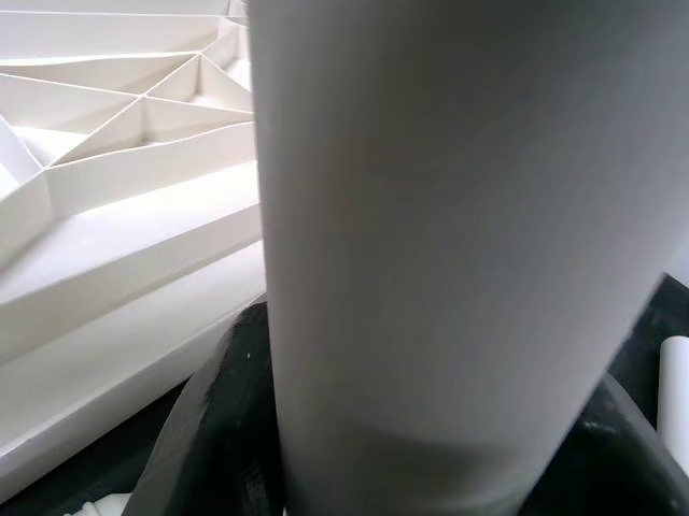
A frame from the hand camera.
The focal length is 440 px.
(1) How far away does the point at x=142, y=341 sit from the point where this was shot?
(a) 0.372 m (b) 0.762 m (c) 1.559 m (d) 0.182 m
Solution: (d)
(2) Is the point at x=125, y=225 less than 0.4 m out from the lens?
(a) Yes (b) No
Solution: (a)
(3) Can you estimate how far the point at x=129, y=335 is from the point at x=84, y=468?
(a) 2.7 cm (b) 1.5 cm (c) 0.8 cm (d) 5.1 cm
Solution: (d)
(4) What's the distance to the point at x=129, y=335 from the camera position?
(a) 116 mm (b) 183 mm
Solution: (b)
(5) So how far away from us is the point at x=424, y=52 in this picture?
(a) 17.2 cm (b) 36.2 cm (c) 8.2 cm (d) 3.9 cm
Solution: (d)
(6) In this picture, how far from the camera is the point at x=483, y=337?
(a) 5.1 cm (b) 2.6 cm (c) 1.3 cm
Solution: (a)
